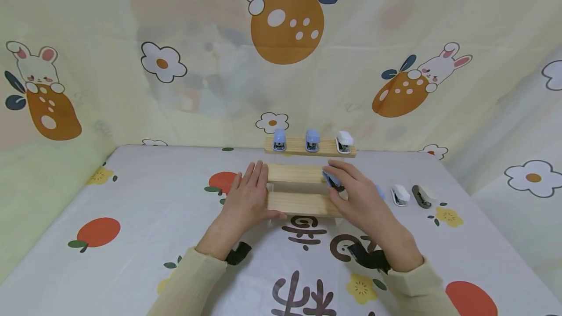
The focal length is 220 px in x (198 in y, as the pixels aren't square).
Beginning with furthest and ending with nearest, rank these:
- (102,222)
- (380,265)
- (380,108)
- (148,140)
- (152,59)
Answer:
(148,140) → (380,108) → (102,222) → (152,59) → (380,265)

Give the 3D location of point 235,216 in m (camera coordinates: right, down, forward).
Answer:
(-0.061, 0.108, 0.360)

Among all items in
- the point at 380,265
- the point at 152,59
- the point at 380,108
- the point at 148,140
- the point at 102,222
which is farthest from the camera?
the point at 148,140

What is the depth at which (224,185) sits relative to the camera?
567 mm

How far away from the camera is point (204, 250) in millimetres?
327

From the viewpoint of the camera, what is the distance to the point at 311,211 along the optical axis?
0.45 metres

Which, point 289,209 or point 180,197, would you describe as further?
point 180,197

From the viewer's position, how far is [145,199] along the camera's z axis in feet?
1.72

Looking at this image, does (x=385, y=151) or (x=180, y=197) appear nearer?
(x=180, y=197)

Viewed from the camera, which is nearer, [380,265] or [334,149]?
[380,265]

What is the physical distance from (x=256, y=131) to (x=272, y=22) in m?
0.30

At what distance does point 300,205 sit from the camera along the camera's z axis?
0.47 m

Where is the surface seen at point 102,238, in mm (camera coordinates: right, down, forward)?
(-355, 189, 454)

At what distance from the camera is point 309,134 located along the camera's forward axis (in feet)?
1.48

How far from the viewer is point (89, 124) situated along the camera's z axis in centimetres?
56.5

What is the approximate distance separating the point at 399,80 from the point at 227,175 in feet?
1.66

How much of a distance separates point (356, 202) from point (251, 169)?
9.14 inches

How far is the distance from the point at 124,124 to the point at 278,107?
43.1 centimetres

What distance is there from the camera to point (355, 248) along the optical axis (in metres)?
0.36

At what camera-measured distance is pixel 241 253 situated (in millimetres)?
386

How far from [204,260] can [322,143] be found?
34.5 centimetres

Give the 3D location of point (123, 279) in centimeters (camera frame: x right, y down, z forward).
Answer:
(-27.2, 24.7, 39.6)

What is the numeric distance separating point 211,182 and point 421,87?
0.58 m
